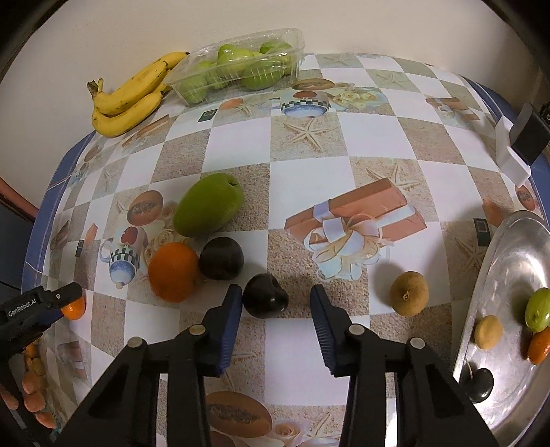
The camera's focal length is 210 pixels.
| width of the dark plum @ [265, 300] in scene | 2.5cm |
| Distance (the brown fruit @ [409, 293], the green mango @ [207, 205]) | 13.3cm |
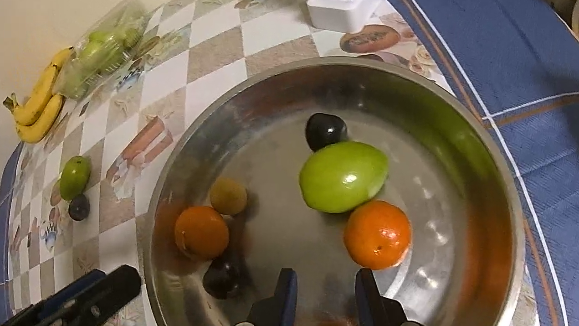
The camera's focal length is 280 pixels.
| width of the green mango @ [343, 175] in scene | 3.7cm |
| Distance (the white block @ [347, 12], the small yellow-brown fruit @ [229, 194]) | 17.3cm |
